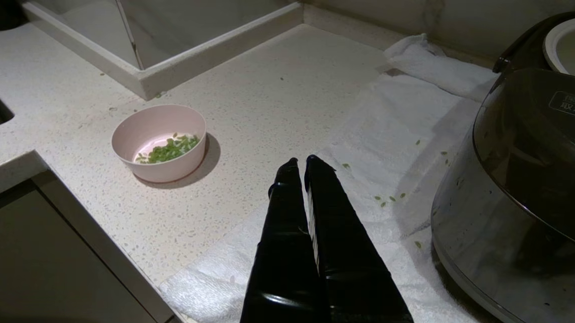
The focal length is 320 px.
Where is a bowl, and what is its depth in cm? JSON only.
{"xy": [142, 132], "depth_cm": 45.3}
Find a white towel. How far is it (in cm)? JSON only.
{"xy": [402, 131], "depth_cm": 46.4}
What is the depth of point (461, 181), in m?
0.235
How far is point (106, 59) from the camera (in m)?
0.562
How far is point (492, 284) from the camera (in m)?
0.233
